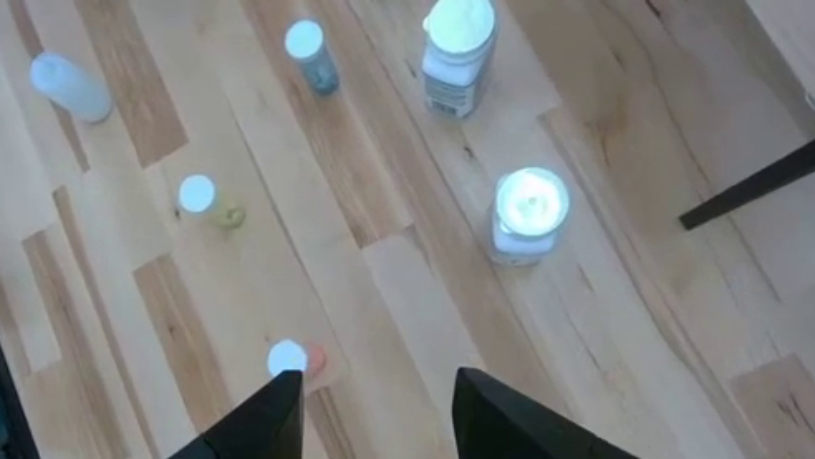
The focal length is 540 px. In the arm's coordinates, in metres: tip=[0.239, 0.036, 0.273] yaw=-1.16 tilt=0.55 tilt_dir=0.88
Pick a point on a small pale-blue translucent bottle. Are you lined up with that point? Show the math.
Small pale-blue translucent bottle: pixel (307, 43)
Spot straight below the gripper: (454, 379)
Offset right in the image ≈ -0.085 m
Offset up in the image ≈ 0.223 m
Image right, in the arm's axes = (cos(yaw), sin(yaw)) = (cos(-1.16), sin(-1.16)) = (0.399, -0.917)
Image up, in the arm's axes = (-sin(yaw), cos(yaw)) = (0.917, 0.399)
Move = offset right × image right + offset up × image up = -0.085 × (0.399, -0.917) + 0.223 × (0.917, 0.399) = (0.171, 0.167) m
Target = tip + move = (0.239, 0.036) + (0.171, 0.167) = (0.410, 0.203) m
Distance to move = √(0.171² + 0.167²) = 0.239 m
Lined up (within 0.02 m)? 0.239 ≥ 0.02, so no
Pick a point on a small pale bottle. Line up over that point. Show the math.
Small pale bottle: pixel (202, 201)
Spot straight below the gripper: (454, 379)
Offset right in the image ≈ -0.161 m
Offset up in the image ≈ 0.121 m
Image right, in the arm's axes = (cos(yaw), sin(yaw)) = (cos(-1.16), sin(-1.16)) = (0.399, -0.917)
Image up, in the arm's axes = (-sin(yaw), cos(yaw)) = (0.917, 0.399)
Move = offset right × image right + offset up × image up = -0.161 × (0.399, -0.917) + 0.121 × (0.917, 0.399) = (0.047, 0.196) m
Target = tip + move = (0.239, 0.036) + (0.047, 0.196) = (0.286, 0.232) m
Distance to move = √(0.047² + 0.196²) = 0.202 m
Lined up before the move (within 0.02 m)? 0.202 ≥ 0.02, so no
